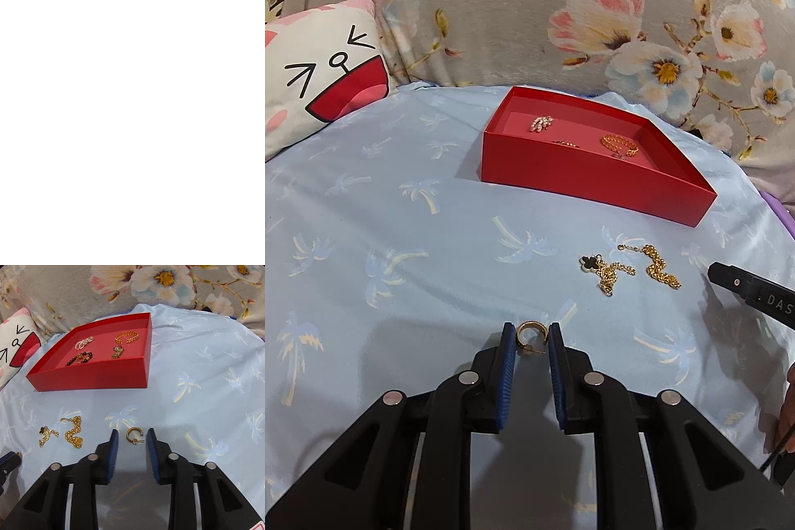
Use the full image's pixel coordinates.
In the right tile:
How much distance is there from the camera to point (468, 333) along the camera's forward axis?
126mm

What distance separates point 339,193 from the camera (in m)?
0.179

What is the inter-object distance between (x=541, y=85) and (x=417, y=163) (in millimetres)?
390

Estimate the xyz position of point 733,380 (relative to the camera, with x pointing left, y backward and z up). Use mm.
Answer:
(-149, -124, -85)

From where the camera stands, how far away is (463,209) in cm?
18.9

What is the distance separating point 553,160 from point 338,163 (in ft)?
0.805

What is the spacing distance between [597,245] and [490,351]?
125 mm

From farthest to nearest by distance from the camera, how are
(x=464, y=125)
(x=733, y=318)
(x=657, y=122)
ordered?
(x=657, y=122), (x=464, y=125), (x=733, y=318)

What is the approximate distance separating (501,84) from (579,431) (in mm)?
594

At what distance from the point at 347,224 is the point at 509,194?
0.457 ft

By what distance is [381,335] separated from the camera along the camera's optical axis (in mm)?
114

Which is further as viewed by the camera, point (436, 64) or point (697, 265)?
point (436, 64)

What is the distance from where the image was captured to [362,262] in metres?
0.139

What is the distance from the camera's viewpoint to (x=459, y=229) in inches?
6.85

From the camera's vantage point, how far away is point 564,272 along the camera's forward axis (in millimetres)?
165

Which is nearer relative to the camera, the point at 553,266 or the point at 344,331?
the point at 344,331

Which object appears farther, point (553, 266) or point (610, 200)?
point (610, 200)

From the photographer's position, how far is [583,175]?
20.9 centimetres

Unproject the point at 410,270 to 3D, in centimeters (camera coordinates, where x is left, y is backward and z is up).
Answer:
(7.4, -14.3, -0.4)

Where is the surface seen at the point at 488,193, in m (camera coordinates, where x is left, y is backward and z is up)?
(0.036, -0.209, 0.062)

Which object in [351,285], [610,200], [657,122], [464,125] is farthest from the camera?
[657,122]

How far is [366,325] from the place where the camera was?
0.376 feet

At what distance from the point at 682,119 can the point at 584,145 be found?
389mm
